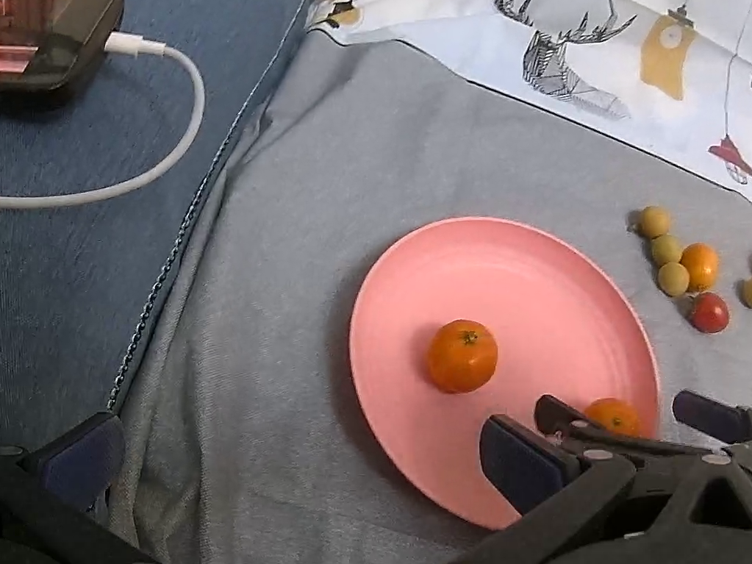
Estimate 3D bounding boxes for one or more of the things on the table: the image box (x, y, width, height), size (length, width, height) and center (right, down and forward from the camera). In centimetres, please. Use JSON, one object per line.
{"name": "small orange tomato", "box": [426, 320, 72, 73], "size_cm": [3.5, 3.1, 3.2], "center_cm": [4.4, 4.3, 29.0]}

